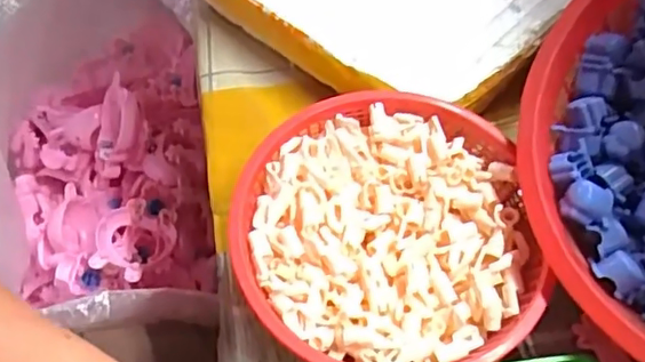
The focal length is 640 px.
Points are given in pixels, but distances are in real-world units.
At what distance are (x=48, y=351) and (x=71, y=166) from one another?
0.464 meters

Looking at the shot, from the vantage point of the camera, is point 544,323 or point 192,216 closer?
point 544,323

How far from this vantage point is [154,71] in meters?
0.704

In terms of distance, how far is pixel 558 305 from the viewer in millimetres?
299

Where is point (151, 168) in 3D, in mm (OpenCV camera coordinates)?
(-155, -11, 582)

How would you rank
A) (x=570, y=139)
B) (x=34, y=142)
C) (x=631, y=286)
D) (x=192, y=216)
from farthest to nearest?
(x=34, y=142), (x=192, y=216), (x=570, y=139), (x=631, y=286)

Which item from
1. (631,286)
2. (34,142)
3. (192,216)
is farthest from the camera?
(34,142)

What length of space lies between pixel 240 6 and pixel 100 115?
276mm

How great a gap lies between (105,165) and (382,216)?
367 millimetres

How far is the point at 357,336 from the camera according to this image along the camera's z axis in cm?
26.5

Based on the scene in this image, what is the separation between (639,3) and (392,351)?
19.3cm

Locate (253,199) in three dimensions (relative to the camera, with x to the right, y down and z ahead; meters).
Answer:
(-0.031, 0.008, 0.289)

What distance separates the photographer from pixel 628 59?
0.955 feet

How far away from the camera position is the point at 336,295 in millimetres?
282

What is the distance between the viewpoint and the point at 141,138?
1.905 ft

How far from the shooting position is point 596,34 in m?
0.297

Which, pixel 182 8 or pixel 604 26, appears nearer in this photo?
pixel 604 26

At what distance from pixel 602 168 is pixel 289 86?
17.2 cm

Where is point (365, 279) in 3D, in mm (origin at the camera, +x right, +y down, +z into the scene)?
(19, 43, 279)

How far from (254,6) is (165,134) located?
0.916 feet

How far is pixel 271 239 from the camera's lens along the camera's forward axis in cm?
28.0

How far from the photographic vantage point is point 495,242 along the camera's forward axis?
284 millimetres

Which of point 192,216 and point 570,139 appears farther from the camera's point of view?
point 192,216
